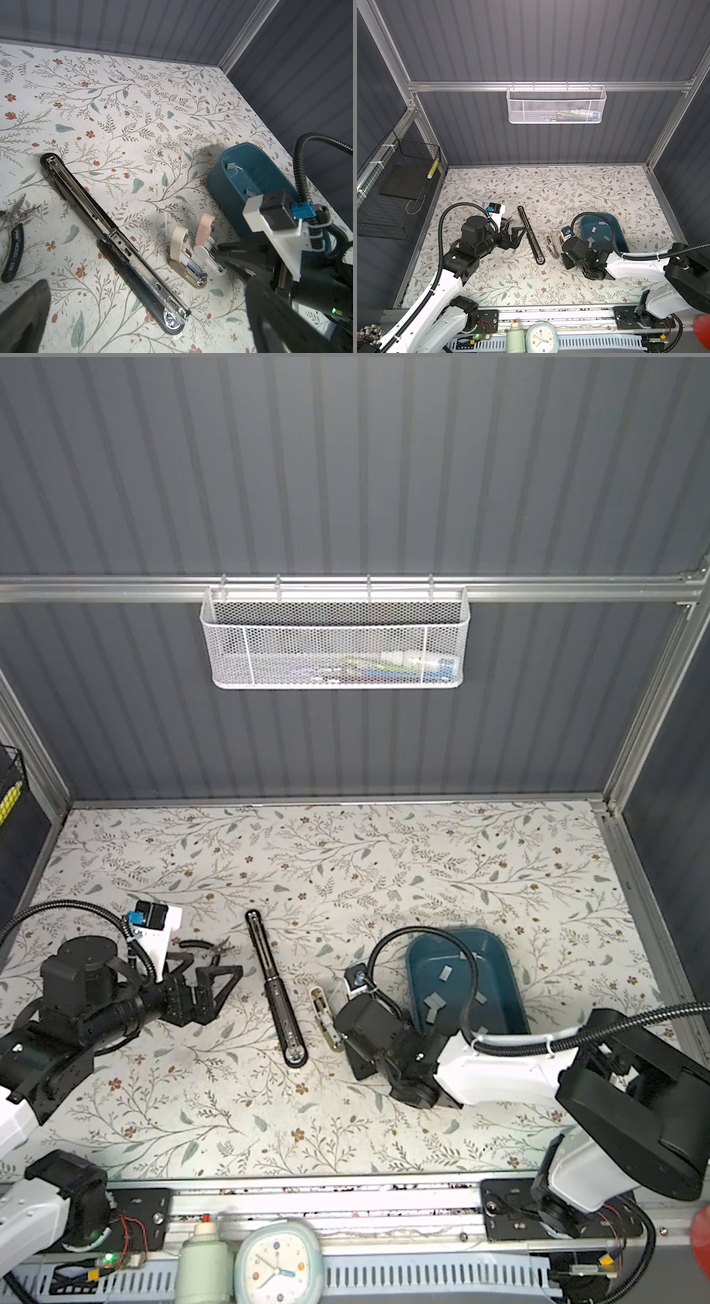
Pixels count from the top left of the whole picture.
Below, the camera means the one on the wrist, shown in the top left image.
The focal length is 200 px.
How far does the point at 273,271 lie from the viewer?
0.26 metres

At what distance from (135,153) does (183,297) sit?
241 millimetres

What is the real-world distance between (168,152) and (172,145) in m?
0.03

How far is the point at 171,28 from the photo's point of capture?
0.60 metres

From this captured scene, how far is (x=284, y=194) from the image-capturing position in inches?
9.04

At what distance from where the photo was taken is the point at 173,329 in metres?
0.26

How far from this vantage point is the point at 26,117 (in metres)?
0.30

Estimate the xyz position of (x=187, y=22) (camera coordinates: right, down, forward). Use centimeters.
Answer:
(3.0, -43.6, 61.2)

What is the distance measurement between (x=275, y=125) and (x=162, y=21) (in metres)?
0.51

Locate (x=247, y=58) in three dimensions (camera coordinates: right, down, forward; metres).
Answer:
(0.260, -0.422, 0.806)

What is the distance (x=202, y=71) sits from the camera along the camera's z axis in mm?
715

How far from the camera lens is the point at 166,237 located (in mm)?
324

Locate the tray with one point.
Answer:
[225, 184]

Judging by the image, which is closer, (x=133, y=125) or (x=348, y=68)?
(x=133, y=125)

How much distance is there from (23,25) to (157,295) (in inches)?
22.04

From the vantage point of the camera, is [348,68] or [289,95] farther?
[289,95]

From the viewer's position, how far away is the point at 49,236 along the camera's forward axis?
0.776ft

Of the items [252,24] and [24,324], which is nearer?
[24,324]
